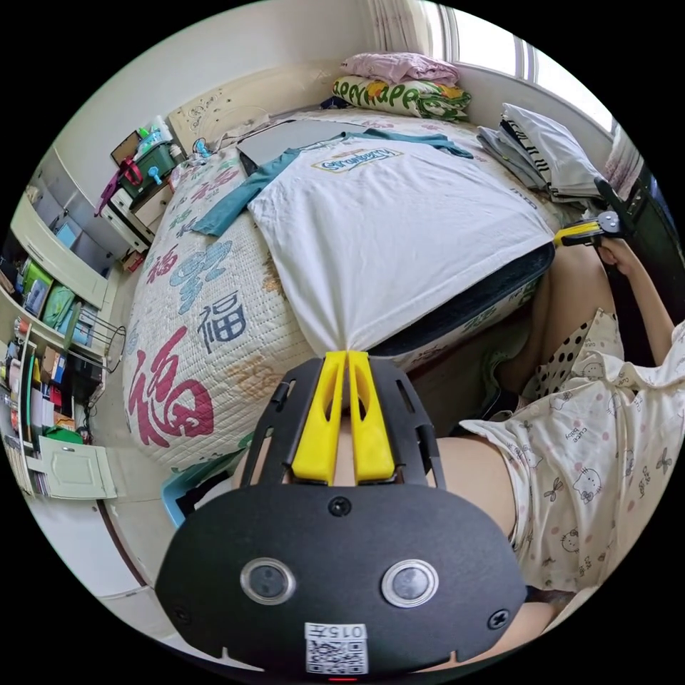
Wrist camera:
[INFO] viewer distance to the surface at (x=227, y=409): 264 millimetres.
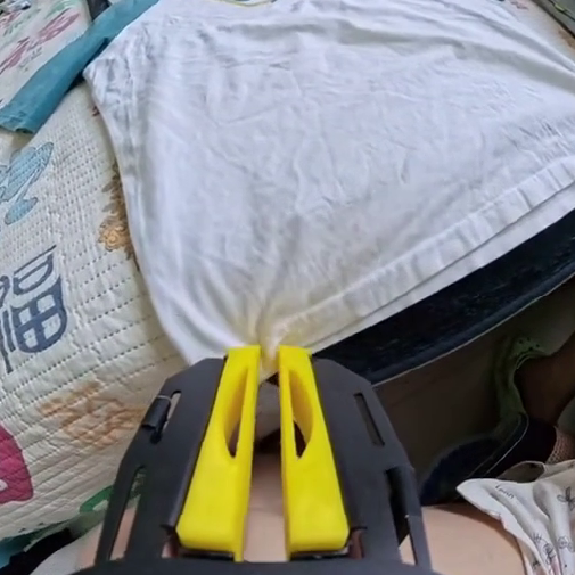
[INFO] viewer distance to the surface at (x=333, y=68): 258 millimetres.
